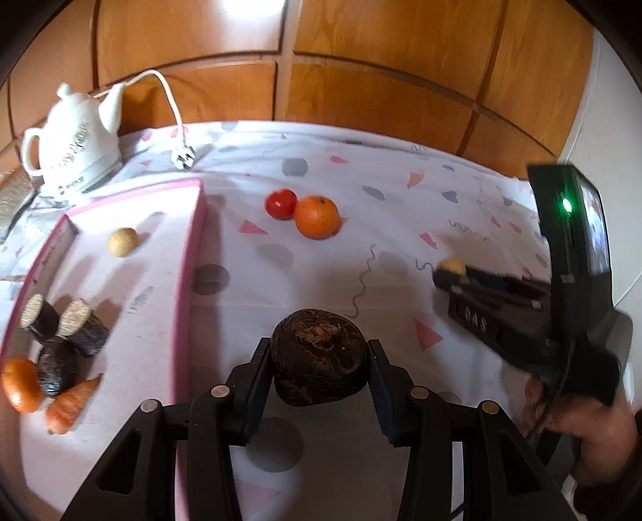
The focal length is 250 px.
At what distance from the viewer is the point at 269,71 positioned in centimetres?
29.6

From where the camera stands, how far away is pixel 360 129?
39.5cm

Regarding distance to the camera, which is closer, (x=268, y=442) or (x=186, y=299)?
(x=268, y=442)

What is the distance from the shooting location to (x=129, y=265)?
0.164 metres

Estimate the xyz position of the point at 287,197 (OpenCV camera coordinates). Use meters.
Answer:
(-0.029, -0.077, 0.221)

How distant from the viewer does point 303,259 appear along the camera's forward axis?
20.1 centimetres

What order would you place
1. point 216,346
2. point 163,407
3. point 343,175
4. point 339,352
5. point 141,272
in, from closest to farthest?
point 163,407 → point 339,352 → point 216,346 → point 141,272 → point 343,175

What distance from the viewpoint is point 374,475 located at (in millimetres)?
102

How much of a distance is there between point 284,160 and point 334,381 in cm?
26.3

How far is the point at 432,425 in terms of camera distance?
0.061 metres

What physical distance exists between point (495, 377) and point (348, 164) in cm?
28.3

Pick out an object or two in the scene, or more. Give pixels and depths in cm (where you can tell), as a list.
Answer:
- orange fruit [20, 385]
- patterned cloth [361, 192]: 28.2 cm
- carrot [68, 405]
- dark brown rough-skinned fruit [319, 361]: 9.9 cm
- tomato [282, 203]: 21.8 cm
- tan ball [122, 241]: 15.7 cm

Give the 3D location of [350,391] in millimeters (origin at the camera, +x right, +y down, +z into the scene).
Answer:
(14, 50, 101)

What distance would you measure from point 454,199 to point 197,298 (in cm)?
36.4

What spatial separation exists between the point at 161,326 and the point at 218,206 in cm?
14.0

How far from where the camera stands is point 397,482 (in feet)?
0.326

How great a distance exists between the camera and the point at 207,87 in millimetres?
296

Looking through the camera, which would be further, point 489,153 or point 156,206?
point 489,153
